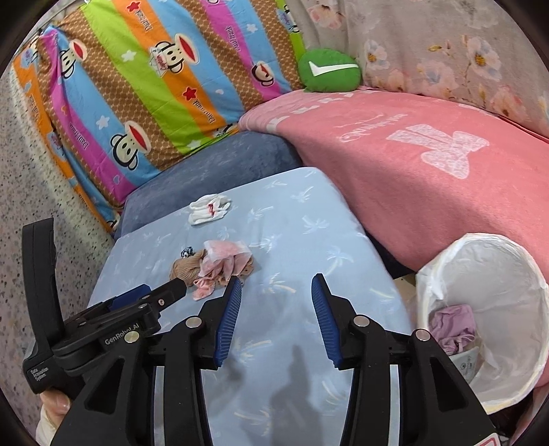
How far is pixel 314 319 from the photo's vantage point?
23.2 centimetres

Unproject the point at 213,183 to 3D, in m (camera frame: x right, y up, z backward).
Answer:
(-0.211, 0.161, -0.680)

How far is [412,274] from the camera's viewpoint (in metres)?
0.425

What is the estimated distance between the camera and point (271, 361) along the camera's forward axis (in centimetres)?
20.8

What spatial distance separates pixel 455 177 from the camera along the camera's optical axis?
0.857ft

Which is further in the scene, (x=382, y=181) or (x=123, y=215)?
(x=123, y=215)

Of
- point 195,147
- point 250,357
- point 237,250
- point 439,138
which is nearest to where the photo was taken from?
point 250,357

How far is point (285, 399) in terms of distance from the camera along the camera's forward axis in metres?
0.170

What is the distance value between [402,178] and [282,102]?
81.9 centimetres

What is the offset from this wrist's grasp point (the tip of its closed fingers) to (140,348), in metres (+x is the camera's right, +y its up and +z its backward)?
(-0.052, -0.007, 0.071)

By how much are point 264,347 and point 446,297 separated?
0.261 metres

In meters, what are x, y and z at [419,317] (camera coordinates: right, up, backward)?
(0.153, -0.093, -0.177)

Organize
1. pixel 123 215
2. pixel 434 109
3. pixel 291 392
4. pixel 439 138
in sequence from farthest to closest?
pixel 123 215, pixel 434 109, pixel 439 138, pixel 291 392

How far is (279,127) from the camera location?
71.3 centimetres

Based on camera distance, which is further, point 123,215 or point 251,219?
point 123,215

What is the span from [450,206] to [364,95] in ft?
2.442

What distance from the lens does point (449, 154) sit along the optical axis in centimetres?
30.6

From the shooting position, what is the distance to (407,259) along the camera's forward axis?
0.407 metres

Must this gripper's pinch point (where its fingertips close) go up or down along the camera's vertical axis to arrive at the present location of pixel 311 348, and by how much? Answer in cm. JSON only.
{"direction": "down", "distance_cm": 9.3}

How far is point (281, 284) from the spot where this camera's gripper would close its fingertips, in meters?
0.158

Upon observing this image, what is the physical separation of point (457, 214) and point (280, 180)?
1.241 ft

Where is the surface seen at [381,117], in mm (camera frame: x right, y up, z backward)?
(317, 340, -517)

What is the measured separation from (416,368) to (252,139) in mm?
890

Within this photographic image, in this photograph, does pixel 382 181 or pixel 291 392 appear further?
pixel 382 181

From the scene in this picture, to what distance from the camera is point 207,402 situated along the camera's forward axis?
180mm

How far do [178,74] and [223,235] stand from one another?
0.811 metres

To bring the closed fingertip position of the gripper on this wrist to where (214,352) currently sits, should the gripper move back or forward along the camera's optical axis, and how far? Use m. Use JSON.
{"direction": "back", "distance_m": 0.063}
